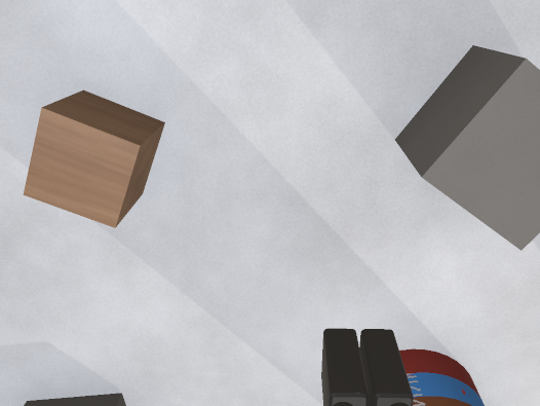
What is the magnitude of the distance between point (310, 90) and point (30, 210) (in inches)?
4.82

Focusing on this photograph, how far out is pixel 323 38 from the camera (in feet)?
0.543

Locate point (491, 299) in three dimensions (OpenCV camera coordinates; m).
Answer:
(0.096, 0.042, 0.203)

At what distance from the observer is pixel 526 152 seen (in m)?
0.135

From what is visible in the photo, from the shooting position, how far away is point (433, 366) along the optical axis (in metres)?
0.205

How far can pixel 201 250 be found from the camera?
7.90 inches

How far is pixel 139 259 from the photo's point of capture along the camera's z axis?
0.204 m

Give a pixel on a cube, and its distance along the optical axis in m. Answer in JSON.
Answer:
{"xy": [91, 156], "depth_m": 0.154}

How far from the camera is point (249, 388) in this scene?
0.229 meters

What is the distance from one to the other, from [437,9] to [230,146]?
0.286ft

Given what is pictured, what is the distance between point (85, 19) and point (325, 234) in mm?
119

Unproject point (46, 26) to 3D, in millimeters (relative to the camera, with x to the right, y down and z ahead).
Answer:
(-78, -61, 169)

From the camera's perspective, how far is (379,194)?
0.187 m

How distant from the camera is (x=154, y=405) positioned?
23.6cm

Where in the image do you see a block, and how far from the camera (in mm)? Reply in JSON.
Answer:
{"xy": [506, 144], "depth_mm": 135}
